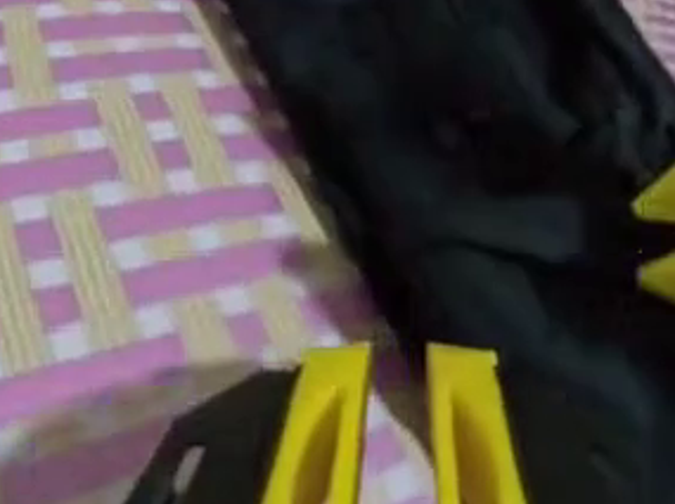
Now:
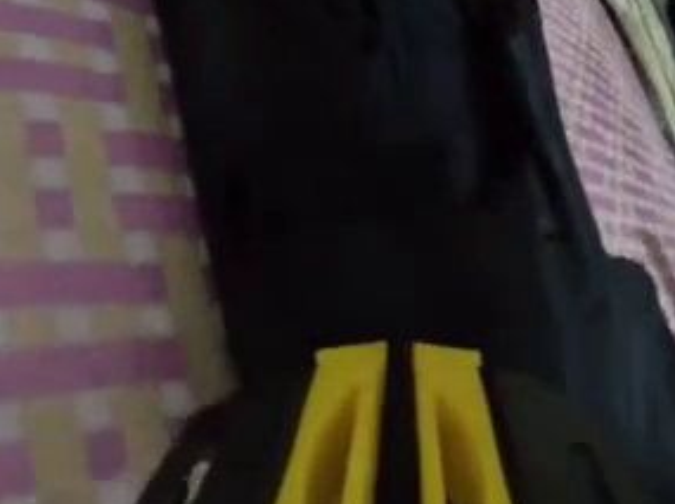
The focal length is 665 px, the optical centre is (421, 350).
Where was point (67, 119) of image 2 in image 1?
[166, 88]
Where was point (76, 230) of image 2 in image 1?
[195, 168]
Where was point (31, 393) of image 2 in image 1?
[184, 295]
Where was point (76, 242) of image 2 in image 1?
[197, 177]
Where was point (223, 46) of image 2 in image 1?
[283, 4]
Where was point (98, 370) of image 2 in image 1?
[237, 270]
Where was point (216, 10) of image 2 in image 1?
out of view
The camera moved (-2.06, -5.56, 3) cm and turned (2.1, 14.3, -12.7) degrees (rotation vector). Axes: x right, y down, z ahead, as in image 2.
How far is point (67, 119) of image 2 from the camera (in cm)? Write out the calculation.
Match in image 1: (166, 88)
Lens distortion: too large to triangulate
Depth by eye: about 23.8 cm
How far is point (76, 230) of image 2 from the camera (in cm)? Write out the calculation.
Match in image 1: (195, 168)
Lens distortion: too large to triangulate
Depth by eye: about 23.1 cm
